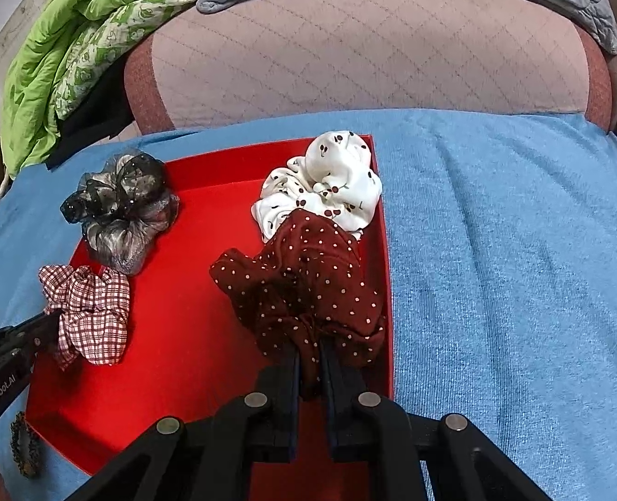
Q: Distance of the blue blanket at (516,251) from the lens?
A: 15.0 centimeters
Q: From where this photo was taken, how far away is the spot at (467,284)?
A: 14.7 centimeters
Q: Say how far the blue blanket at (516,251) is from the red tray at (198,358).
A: 21.0 centimeters
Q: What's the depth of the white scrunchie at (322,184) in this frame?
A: 15.2 centimeters
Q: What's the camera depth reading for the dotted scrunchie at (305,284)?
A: 11.8 centimeters
